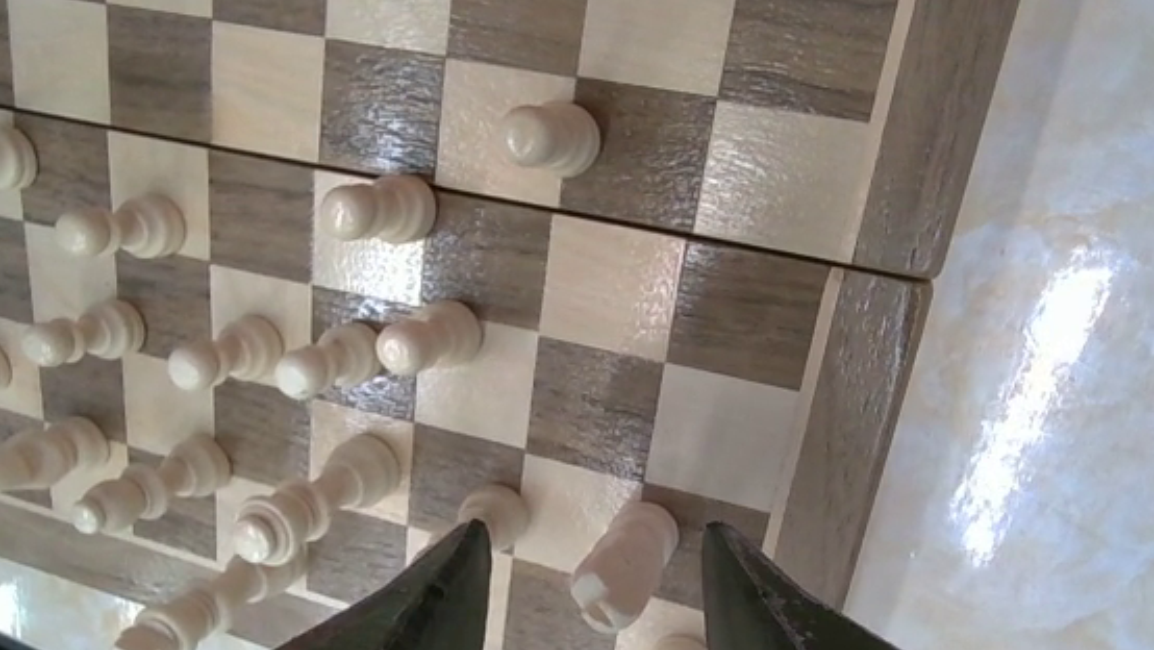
From end to end, how long is the pale pawn near column 196, row 467?
A) 1.3 cm
B) 2.3 cm
C) 0.7 cm
D) 4.1 cm
D) 4.1 cm
Would a 3 cm slot accommodate the pale pawn near column 196, row 467 widthwise?
A) Yes
B) No
A) Yes
